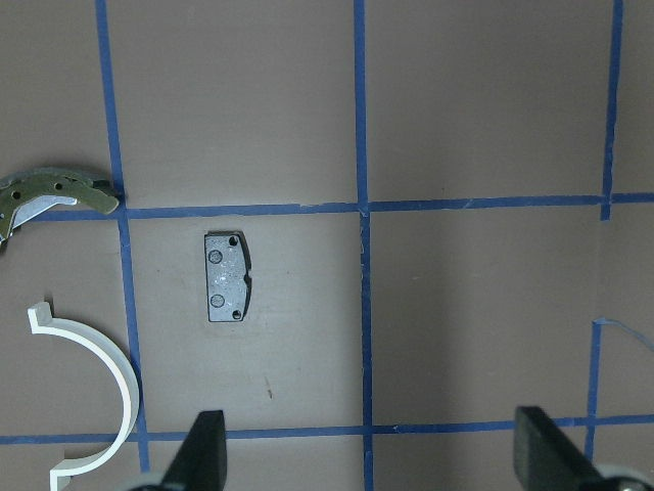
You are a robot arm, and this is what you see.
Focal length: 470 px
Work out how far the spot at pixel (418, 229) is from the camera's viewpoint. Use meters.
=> The estimated depth of the spot at pixel (418, 229) from the camera is 0.477 m.
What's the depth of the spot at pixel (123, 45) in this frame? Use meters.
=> The camera is separated from the spot at pixel (123, 45) by 0.446 m.
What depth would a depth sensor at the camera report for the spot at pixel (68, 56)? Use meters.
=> The camera sees the spot at pixel (68, 56) at a depth of 0.447 m.
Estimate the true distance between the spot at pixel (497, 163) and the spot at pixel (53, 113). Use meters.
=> distance from the spot at pixel (497, 163) to the spot at pixel (53, 113) is roughly 0.433 m
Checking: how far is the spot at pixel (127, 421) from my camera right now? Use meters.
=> In this image, the depth of the spot at pixel (127, 421) is roughly 0.483 m.
